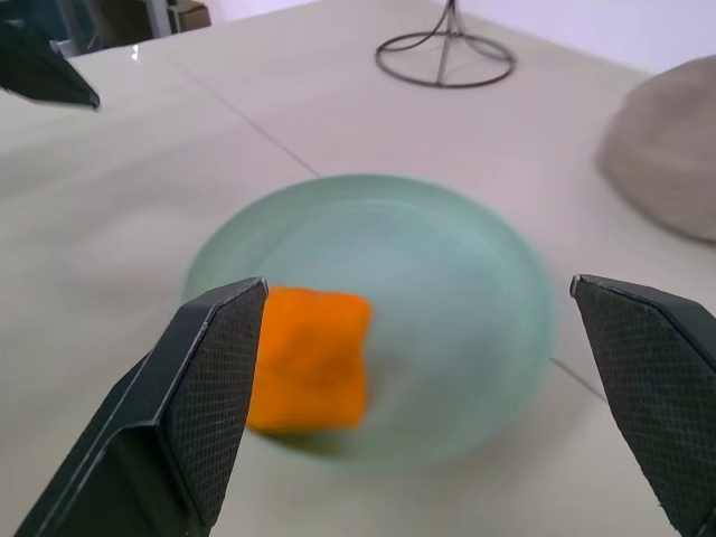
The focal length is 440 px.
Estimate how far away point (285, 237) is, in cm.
30.1
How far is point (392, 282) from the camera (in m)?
0.27
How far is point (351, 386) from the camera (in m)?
0.20
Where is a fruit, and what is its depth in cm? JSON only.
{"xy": [308, 358], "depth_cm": 20.1}
